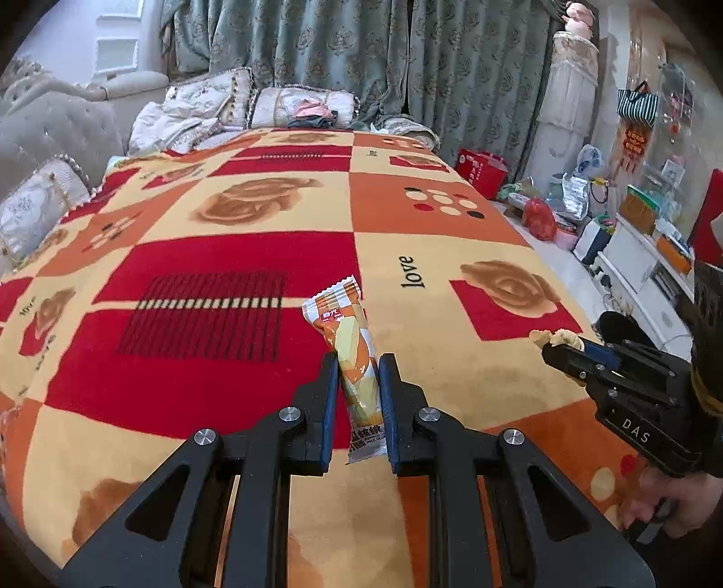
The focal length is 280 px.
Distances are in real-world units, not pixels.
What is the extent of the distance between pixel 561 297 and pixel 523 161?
2386 millimetres

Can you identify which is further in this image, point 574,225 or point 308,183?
point 574,225

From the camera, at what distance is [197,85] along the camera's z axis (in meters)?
1.268

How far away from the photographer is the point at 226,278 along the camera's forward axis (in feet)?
0.865

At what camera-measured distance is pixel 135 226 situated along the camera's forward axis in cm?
34.9

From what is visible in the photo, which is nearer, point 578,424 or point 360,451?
point 360,451

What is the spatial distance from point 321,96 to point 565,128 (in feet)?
6.223

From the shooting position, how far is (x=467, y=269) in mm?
318

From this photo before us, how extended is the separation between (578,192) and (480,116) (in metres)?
0.996

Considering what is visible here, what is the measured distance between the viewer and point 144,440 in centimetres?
13.2

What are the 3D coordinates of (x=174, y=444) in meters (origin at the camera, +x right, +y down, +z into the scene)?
(-0.122, 0.099, 0.136)

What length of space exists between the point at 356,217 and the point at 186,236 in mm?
239

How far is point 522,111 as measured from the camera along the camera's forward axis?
1681mm

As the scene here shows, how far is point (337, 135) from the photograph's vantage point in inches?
33.95

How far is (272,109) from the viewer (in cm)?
132.8

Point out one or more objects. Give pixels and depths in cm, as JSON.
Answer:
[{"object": "snack wrapper", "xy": [350, 343], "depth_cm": 11.8}]

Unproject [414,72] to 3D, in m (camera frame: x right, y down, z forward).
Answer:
(0.400, -1.574, 1.465)

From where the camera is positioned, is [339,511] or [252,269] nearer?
[339,511]
